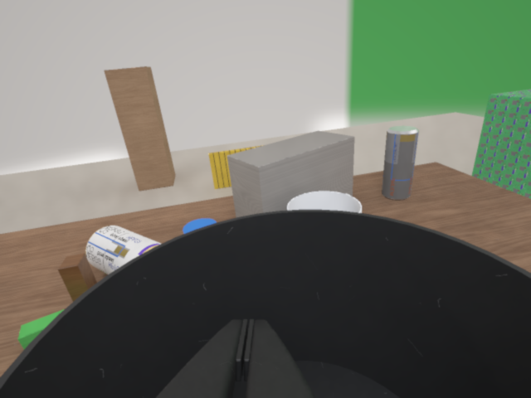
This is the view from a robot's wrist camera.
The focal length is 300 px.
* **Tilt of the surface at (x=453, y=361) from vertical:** 3 degrees
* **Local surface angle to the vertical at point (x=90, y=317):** 0 degrees
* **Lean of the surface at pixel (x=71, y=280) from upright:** 0 degrees
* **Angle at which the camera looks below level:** 25 degrees
